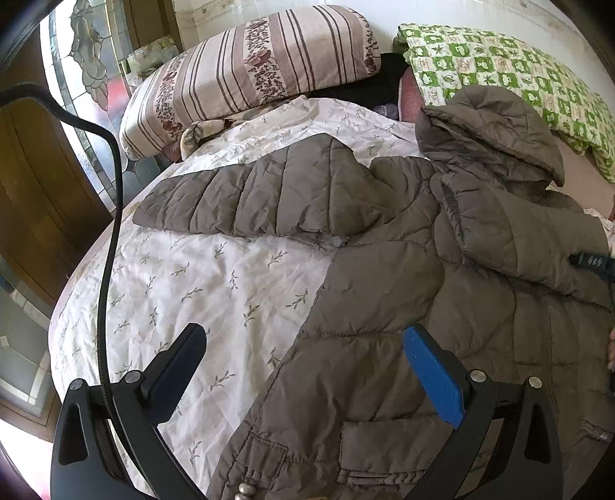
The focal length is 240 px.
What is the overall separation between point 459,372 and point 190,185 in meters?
0.406

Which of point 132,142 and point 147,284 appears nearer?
point 147,284

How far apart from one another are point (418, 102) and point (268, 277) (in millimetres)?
484

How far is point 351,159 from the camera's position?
0.267 meters

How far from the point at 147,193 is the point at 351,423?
1.806ft

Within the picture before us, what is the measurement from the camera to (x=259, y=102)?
1.558 feet

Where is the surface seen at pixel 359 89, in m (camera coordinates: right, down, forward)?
(0.133, -0.412, 0.467)

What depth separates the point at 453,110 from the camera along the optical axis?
248mm

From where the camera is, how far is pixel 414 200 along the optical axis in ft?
0.856

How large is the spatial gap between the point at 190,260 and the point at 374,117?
0.456 m

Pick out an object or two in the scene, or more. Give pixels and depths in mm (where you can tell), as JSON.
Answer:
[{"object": "glass door", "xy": [88, 65]}, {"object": "black cable", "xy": [114, 239]}, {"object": "grey-brown quilted hooded jacket", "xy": [404, 292], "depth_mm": 184}, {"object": "striped floral pillow", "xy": [250, 73], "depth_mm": 404}, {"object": "green patterned quilt", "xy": [511, 73]}]

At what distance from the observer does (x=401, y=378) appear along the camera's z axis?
0.145 m

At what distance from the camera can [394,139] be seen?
41.9 centimetres

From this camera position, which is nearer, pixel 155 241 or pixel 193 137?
pixel 155 241

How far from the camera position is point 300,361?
0.521 ft

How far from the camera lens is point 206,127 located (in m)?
0.465

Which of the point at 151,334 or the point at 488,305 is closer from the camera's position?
the point at 488,305

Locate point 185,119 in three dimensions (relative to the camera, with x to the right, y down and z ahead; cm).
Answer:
(-31.1, -35.3, 47.5)
